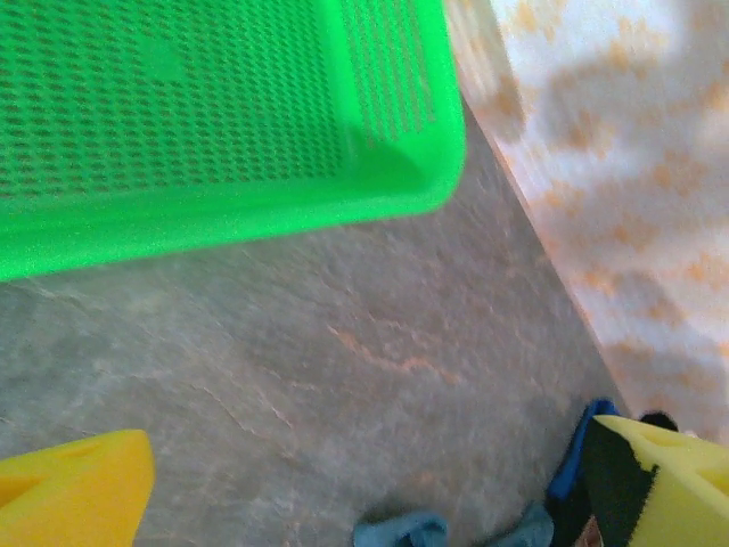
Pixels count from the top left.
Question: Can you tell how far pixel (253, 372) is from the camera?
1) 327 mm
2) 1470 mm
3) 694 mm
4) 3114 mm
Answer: 1) 327 mm

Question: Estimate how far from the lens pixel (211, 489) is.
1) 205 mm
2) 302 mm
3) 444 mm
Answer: 2) 302 mm

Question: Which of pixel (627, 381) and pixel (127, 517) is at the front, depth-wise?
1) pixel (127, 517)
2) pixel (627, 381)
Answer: 1) pixel (127, 517)

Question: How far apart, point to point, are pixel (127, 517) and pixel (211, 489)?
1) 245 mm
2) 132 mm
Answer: 1) 245 mm

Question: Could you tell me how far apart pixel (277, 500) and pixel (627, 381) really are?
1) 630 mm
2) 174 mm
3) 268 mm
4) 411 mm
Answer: 1) 630 mm

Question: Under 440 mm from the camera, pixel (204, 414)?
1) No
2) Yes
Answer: 2) Yes

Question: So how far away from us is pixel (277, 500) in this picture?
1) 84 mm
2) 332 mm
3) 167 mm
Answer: 2) 332 mm

